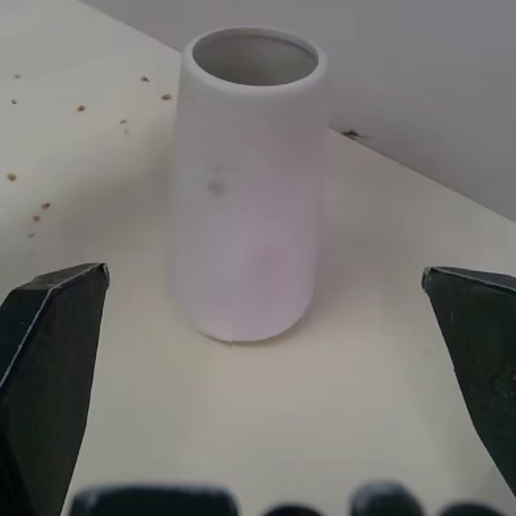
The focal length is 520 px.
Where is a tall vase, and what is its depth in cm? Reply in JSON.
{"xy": [253, 111], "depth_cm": 18.5}
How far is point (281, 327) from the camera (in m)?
0.263
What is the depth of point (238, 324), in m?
0.256
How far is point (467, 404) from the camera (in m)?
0.088
